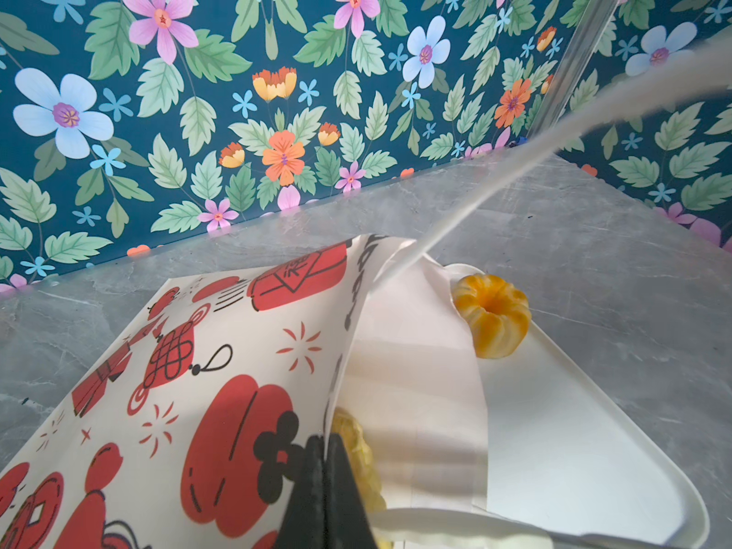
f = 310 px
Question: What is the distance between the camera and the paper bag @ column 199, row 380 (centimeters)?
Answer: 13 cm.

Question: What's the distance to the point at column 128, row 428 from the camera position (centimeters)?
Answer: 13 cm.

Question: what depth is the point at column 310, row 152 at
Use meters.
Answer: 0.50 m.

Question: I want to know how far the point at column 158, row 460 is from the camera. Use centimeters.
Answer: 12 cm.

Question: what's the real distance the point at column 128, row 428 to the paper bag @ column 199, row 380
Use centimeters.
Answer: 4 cm.

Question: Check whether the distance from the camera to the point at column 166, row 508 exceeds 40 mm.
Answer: Yes.

